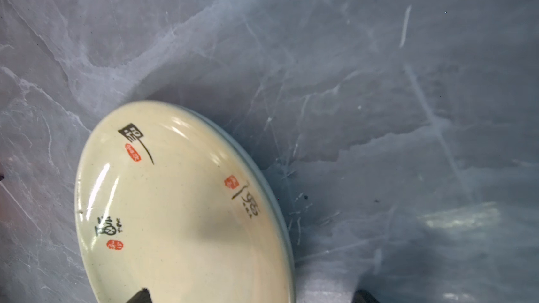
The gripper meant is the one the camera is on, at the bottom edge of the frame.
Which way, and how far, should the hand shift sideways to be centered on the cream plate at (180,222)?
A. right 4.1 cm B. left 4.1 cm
B.

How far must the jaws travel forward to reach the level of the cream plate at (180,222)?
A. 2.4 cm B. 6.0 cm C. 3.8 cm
C.

